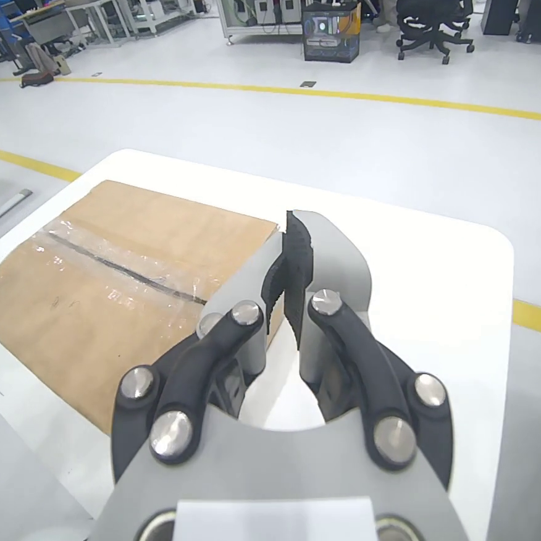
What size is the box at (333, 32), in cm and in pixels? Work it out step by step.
Real span ≈ 51.3 cm
Endpoints: (303, 32), (359, 32)
Span in the image = 359 − 303 = 56 px
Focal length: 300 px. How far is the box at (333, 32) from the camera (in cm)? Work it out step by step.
Depth = focal length × real span / span in the image = 300 × 51.3 / 56 = 274.8 cm
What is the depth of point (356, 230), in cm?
52.9
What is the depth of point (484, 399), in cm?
33.2
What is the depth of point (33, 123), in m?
2.65
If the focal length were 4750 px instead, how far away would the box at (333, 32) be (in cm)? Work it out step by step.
Depth = focal length × real span / span in the image = 4750 × 51.3 / 56 = 4351.3 cm
